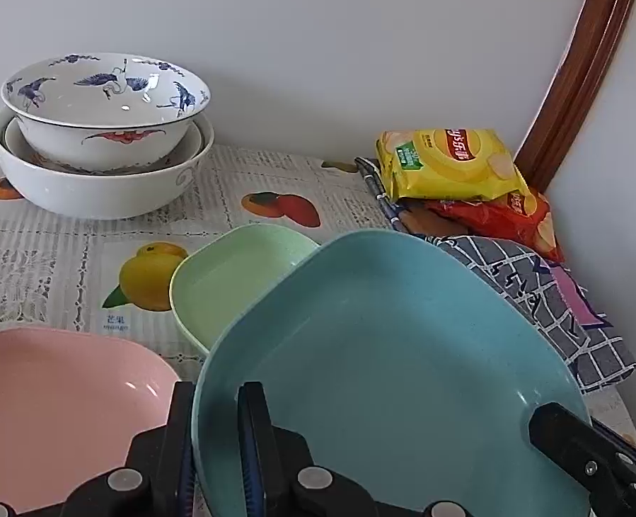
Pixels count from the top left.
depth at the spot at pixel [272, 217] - 42.0 cm
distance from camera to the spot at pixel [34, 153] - 29.0 cm
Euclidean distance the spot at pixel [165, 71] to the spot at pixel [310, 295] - 33.5 cm
